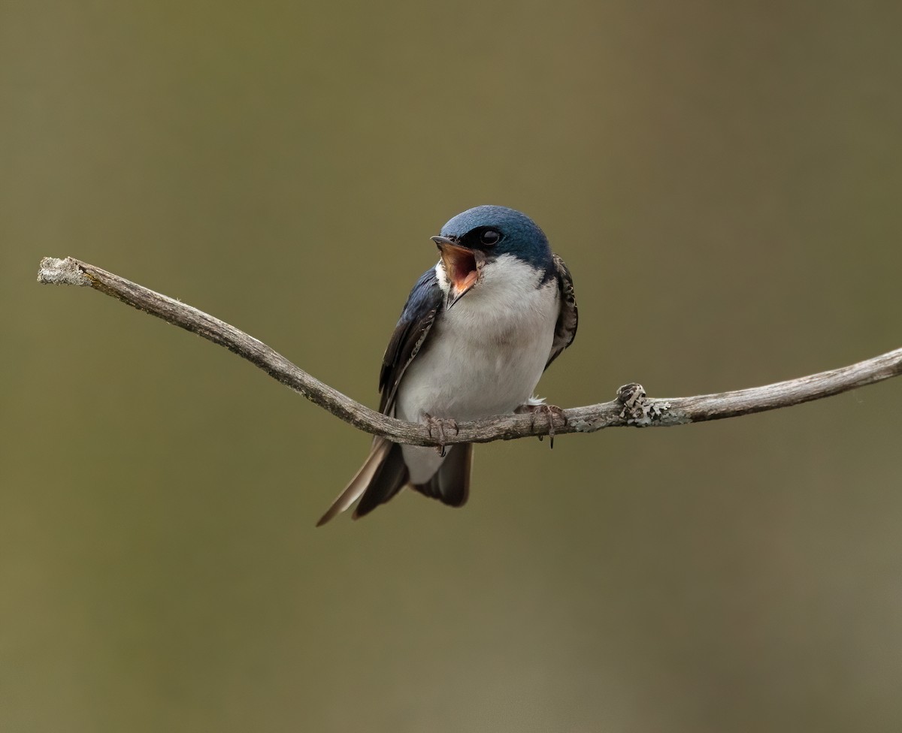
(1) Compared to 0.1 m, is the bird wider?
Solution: no
